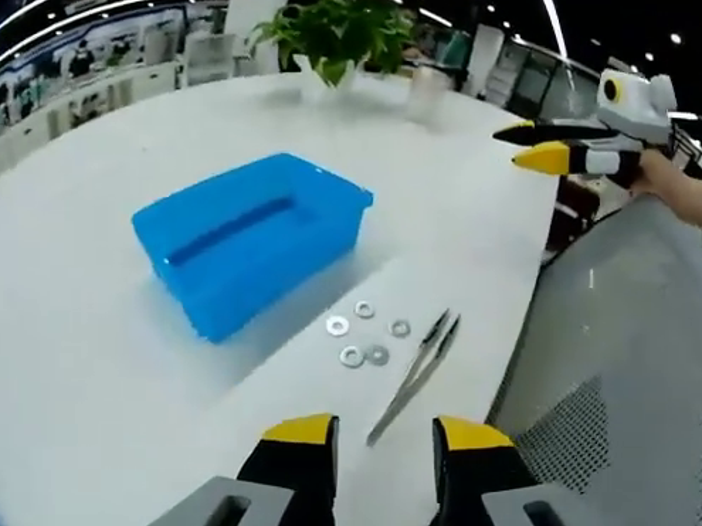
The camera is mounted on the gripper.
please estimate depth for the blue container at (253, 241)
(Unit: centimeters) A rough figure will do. Somewhere near 26 centimeters.
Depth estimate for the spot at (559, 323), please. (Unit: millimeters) It's 217 millimeters away.
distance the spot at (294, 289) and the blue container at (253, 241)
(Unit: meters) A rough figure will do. Best guess: 0.07 meters.
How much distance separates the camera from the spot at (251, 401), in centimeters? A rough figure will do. Roughly 16 centimeters.
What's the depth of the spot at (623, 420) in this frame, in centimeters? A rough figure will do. Depth: 10 centimeters.
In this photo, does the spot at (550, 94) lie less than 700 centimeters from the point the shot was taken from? Yep
